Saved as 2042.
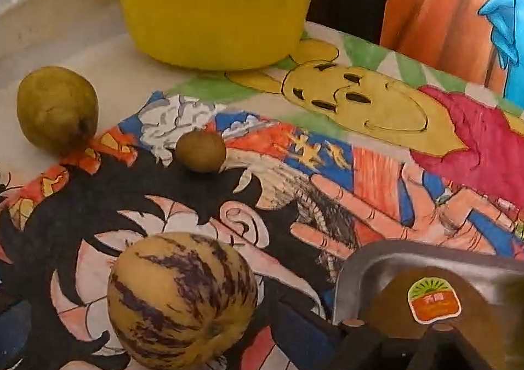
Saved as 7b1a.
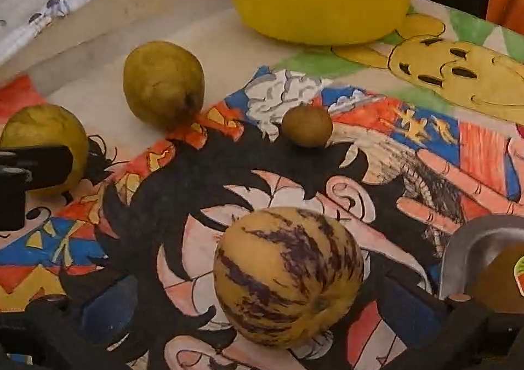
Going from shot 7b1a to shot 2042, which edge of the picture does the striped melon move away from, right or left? right
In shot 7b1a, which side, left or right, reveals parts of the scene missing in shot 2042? left
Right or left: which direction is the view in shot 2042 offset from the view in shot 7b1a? right
